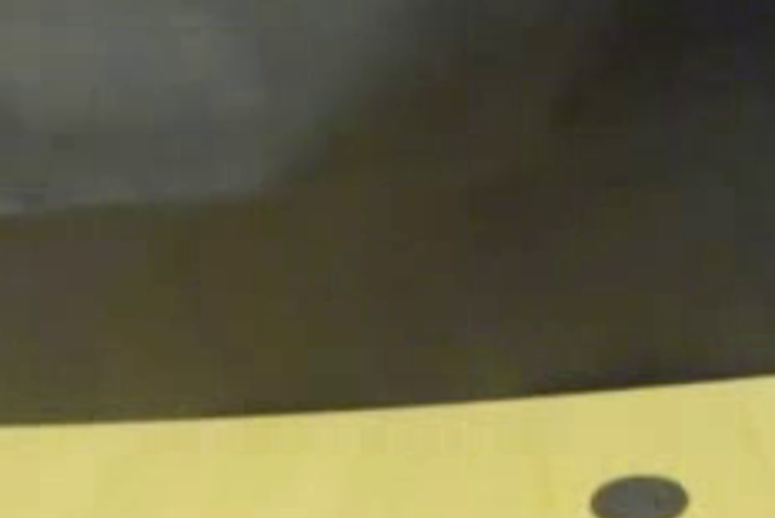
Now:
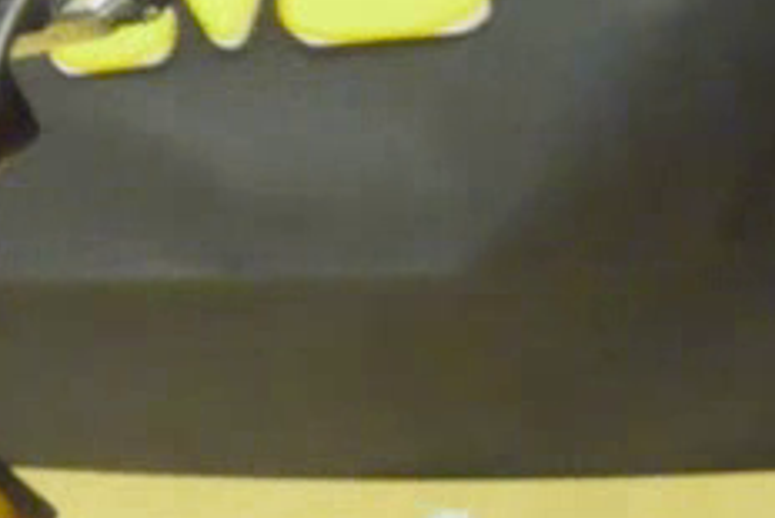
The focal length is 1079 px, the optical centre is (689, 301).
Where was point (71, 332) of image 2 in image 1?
out of view
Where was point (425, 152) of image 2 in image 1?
[223, 61]
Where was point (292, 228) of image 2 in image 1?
[86, 154]
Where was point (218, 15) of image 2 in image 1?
out of view
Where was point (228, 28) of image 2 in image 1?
out of view
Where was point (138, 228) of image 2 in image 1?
out of view
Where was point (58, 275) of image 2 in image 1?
out of view
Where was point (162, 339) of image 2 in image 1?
out of view
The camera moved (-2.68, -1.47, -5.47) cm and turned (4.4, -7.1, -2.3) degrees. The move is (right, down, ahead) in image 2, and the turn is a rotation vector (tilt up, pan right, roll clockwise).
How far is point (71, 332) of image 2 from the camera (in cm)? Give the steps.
Match in image 1: out of view, so can't triangulate
Estimated depth ≈ 71.4 cm
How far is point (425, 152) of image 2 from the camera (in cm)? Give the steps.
Match in image 1: (223, 61)
Lens distortion: too large to triangulate
Estimated depth ≈ 69.7 cm
